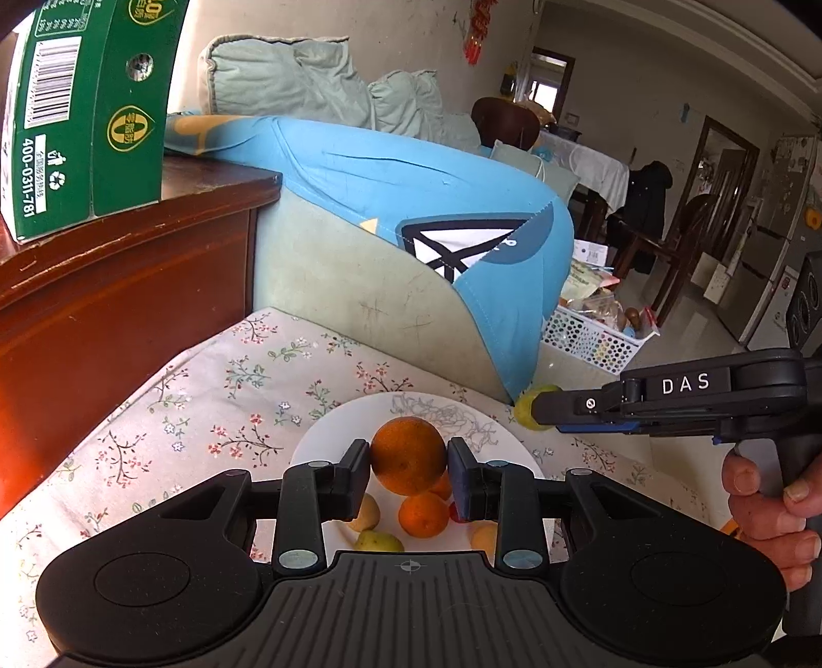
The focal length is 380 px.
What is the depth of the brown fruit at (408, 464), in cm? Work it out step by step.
Real size ≈ 3.1 cm
Edge pixels: (408, 416), (408, 495)
Apparent size = 495 − 416 = 79 px
Distance from the camera = focal length × real size / apparent size = 380 × 3.1 / 79 = 14.9 cm
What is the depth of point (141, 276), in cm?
24.7
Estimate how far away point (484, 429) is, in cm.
33.4
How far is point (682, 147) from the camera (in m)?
3.150
